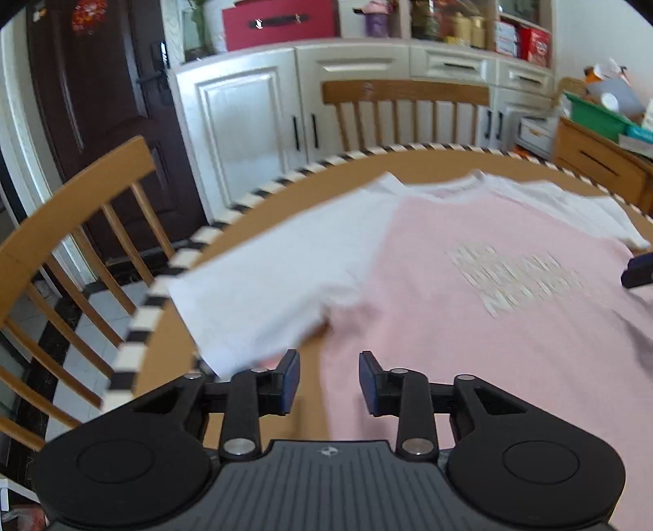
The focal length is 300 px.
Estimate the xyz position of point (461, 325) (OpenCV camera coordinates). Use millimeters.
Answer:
(105, 32, 226)

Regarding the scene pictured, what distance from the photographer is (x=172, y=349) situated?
0.772 ft

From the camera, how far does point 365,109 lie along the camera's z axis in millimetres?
724

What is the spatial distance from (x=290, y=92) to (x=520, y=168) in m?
0.823

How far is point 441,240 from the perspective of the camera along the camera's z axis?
0.307 metres

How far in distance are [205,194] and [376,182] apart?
36.43 inches

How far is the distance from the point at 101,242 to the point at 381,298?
6.487ft

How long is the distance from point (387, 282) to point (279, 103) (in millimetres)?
972

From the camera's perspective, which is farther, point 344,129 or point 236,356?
point 344,129

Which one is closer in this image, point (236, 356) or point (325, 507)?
point (325, 507)

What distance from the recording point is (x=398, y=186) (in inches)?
15.27

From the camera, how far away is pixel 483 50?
888 millimetres

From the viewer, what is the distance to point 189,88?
0.822 meters

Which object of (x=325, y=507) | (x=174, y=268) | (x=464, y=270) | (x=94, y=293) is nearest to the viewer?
(x=325, y=507)

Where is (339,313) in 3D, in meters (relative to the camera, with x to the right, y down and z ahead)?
(0.008, 0.022, 0.240)

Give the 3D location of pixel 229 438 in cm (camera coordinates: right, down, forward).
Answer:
(-2.3, 3.6, 6.2)

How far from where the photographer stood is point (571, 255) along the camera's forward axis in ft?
0.910

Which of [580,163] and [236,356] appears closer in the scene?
[236,356]

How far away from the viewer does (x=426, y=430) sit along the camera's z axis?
66mm

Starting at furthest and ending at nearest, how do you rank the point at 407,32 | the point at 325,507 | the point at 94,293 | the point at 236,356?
the point at 94,293 → the point at 407,32 → the point at 236,356 → the point at 325,507

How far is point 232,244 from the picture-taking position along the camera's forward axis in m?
0.338

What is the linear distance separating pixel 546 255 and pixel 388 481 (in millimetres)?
334

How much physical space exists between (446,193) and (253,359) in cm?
32.1
